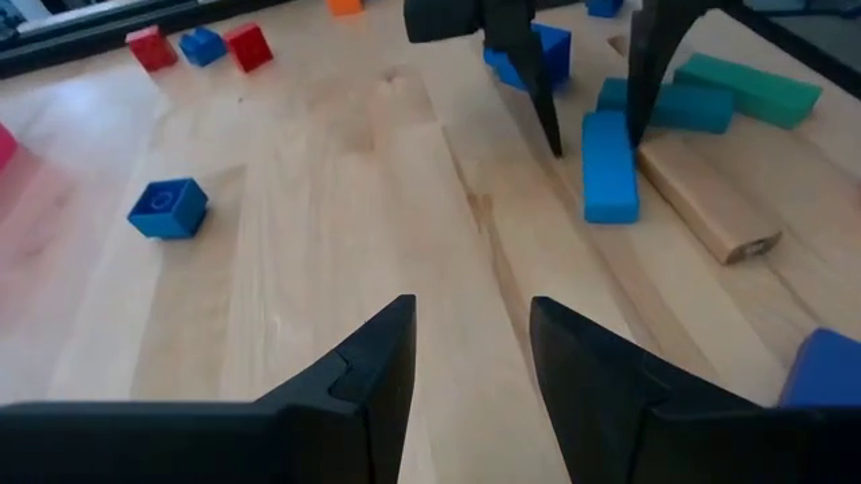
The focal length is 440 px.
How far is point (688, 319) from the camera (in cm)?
18.6
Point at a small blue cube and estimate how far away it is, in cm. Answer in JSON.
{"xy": [170, 209], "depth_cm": 26.6}
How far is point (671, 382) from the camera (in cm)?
6.4
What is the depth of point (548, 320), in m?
0.091
